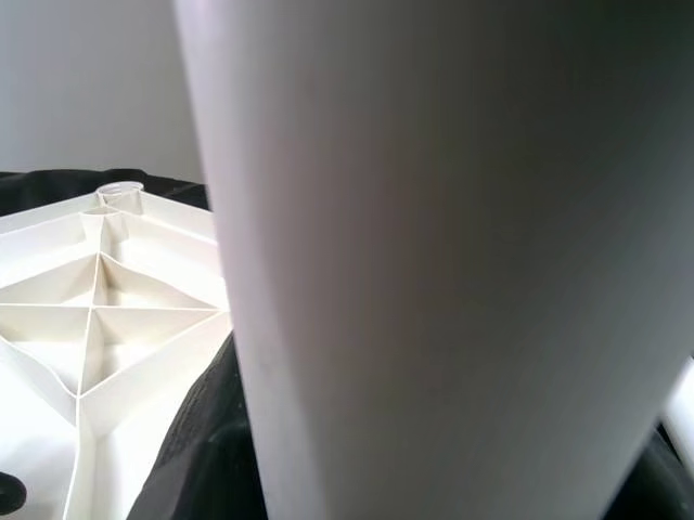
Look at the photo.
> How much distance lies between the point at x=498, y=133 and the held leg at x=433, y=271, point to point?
0.016 m
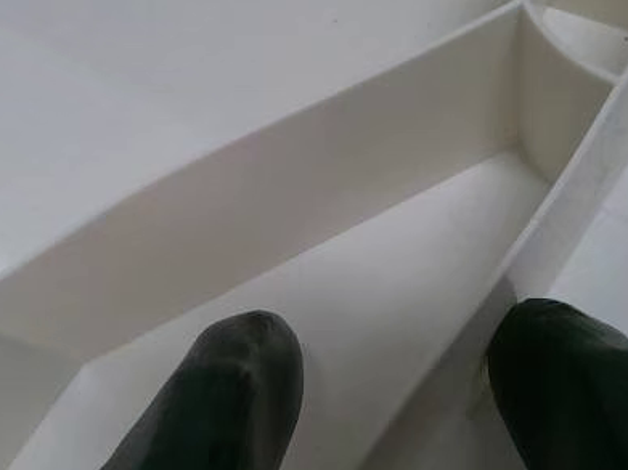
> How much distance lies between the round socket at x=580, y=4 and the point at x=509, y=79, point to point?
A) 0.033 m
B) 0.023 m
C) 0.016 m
A)
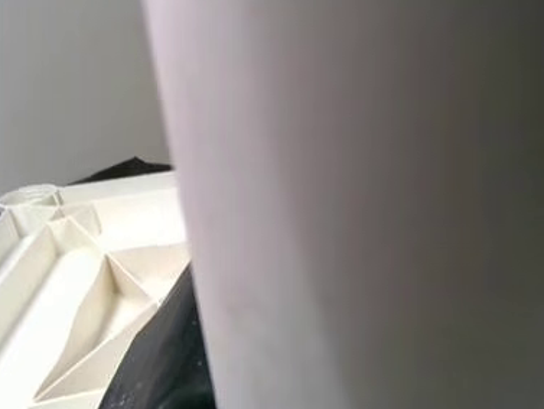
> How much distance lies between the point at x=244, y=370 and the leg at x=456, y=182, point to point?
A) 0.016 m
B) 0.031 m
B)
